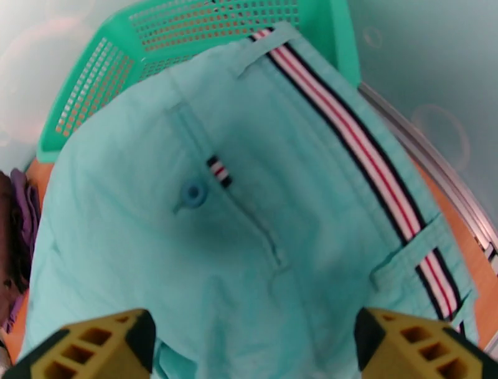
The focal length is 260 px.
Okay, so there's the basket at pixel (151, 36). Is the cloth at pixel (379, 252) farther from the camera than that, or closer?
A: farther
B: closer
B: closer
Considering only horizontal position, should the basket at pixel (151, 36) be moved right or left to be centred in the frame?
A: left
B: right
B: right
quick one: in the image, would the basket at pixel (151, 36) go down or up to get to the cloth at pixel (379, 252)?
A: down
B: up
A: down
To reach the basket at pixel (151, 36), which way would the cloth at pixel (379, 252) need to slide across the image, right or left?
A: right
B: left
B: left
